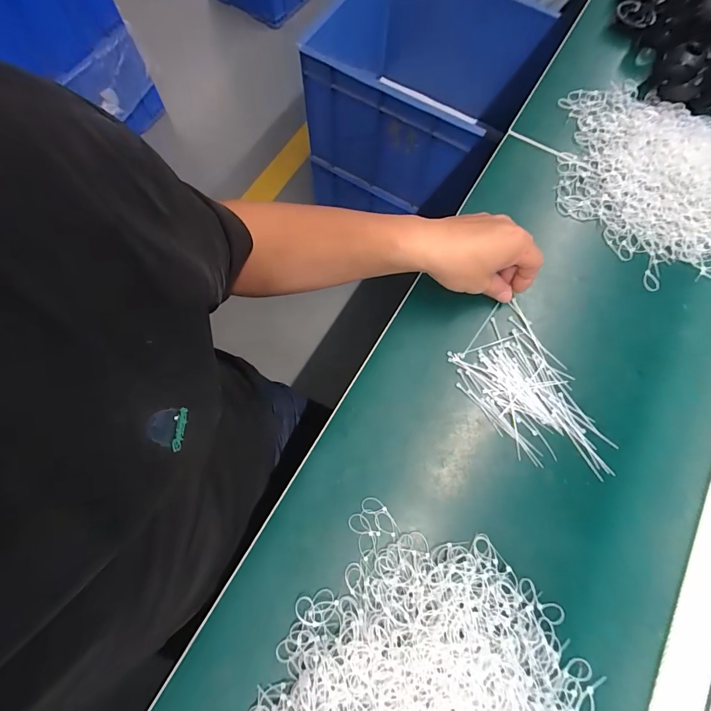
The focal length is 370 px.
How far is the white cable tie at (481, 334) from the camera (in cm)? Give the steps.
Endpoints: (500, 303), (464, 355)
True size: about 6.7 cm
Apparent size = sqrt((500 - 464)^2 + (355 - 303)^2) = 63 px
Distance from the camera = focal length * true size / apparent size = 370 * 6.7 / 63 = 39.3 cm
